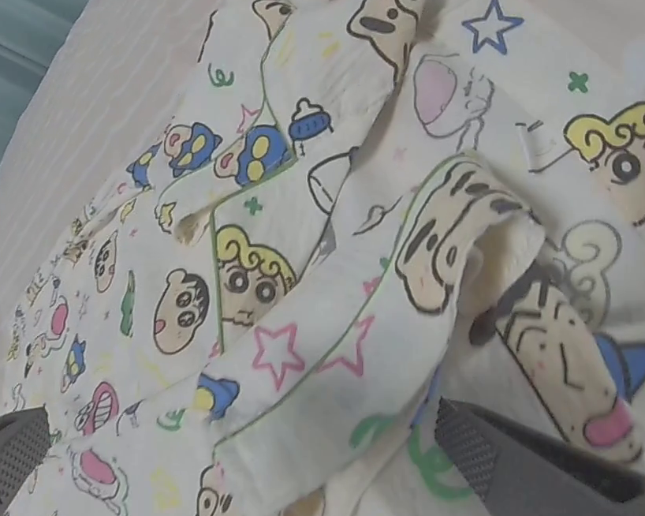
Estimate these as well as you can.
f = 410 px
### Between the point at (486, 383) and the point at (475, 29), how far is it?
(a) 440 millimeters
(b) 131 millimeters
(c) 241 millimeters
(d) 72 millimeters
(b)

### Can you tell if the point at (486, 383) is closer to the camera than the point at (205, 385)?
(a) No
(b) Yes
(b)

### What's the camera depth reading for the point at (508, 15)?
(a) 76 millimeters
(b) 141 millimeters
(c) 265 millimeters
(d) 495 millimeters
(b)

